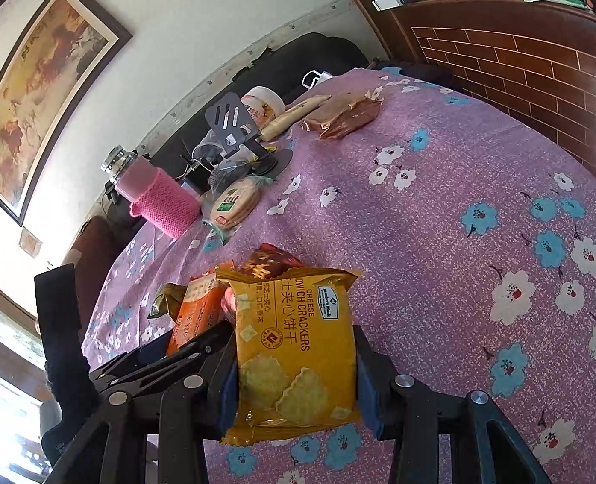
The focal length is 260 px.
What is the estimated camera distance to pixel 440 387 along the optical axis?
95 millimetres

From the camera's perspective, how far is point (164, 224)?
1.257 ft

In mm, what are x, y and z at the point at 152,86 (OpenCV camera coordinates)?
(-876, -968, 1220)

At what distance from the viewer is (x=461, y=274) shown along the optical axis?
0.12 m

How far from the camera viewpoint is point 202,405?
0.07 m

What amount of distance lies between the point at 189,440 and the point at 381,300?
0.383 feet

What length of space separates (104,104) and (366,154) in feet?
5.91

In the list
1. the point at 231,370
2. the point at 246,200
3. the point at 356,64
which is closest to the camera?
the point at 231,370

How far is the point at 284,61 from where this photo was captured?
1159mm

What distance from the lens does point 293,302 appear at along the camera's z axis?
10.1 cm

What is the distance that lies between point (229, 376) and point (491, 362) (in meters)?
0.12

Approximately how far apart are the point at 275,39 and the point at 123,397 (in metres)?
1.70

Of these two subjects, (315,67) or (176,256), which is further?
(315,67)

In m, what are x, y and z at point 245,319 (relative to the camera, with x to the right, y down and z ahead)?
(-0.020, 0.029, 0.095)

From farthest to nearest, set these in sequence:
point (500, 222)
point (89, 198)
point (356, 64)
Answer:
point (89, 198), point (356, 64), point (500, 222)

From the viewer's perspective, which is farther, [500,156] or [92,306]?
[92,306]

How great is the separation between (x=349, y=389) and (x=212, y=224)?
28.4 cm

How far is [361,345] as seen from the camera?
0.314 feet

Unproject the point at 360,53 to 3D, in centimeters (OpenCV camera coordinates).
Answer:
(34.2, -105.1, 114.9)

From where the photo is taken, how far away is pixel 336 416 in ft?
0.27

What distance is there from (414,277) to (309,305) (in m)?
0.07

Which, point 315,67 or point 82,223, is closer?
point 315,67

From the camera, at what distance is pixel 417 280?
0.14m
